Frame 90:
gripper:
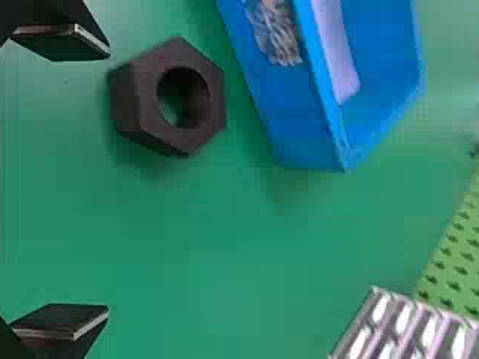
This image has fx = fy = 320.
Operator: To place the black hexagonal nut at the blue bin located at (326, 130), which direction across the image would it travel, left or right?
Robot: right
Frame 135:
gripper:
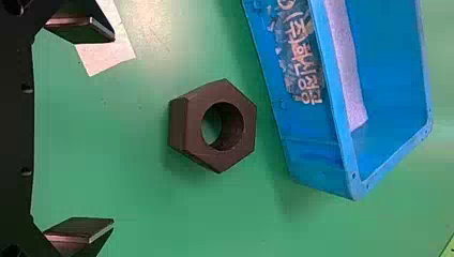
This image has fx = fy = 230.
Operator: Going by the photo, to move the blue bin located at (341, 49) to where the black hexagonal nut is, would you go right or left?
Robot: left
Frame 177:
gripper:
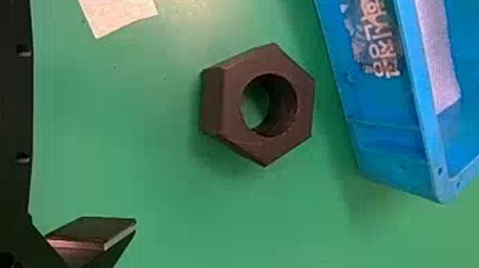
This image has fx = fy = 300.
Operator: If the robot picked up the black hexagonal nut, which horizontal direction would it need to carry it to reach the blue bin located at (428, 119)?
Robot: right
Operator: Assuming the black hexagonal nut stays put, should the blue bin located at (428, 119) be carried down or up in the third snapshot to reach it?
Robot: up
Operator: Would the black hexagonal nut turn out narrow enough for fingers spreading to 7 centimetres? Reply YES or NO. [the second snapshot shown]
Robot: NO
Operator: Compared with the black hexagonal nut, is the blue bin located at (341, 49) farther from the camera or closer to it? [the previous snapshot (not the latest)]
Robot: farther
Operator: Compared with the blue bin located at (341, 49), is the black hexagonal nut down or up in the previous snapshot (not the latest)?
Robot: down
